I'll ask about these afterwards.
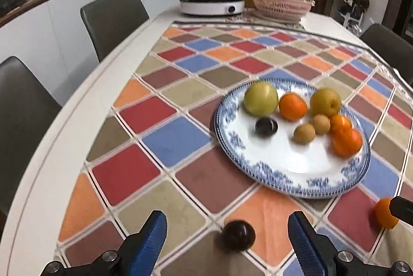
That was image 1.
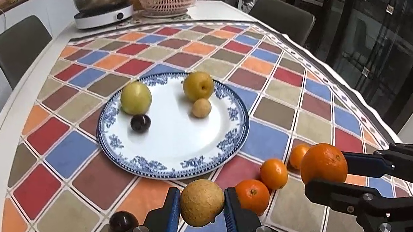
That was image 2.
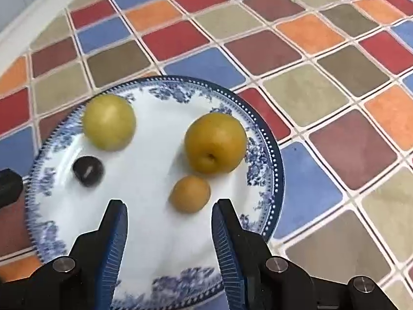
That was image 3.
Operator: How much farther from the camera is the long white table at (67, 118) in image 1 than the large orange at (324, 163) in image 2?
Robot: 160 millimetres
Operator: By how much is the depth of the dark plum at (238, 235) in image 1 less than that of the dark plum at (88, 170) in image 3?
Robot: 70 millimetres
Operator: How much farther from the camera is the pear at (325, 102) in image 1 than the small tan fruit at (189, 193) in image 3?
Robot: 55 millimetres
